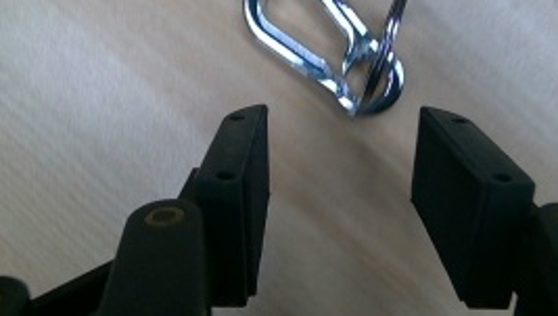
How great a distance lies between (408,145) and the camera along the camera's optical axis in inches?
4.74

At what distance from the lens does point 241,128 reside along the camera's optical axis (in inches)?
3.52

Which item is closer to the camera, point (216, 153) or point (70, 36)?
point (216, 153)

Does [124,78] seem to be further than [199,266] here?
Yes

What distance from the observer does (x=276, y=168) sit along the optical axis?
124 mm

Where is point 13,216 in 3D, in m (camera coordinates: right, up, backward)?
(-0.074, -0.016, -0.133)

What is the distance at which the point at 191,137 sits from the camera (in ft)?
0.411

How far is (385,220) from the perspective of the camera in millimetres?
123

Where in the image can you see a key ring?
[389,70]

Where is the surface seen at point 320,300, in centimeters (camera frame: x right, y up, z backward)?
(1.2, -3.9, -12.8)

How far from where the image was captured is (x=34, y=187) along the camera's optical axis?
0.430 ft

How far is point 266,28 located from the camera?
0.393 ft

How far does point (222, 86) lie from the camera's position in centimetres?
12.3

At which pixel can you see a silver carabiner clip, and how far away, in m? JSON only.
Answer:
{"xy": [306, 34], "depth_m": 0.119}

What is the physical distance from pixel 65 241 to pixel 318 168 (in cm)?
7.4

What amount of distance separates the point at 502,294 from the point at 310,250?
2.27 inches

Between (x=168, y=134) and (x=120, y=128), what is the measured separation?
13 mm

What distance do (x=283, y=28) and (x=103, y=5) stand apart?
0.049m
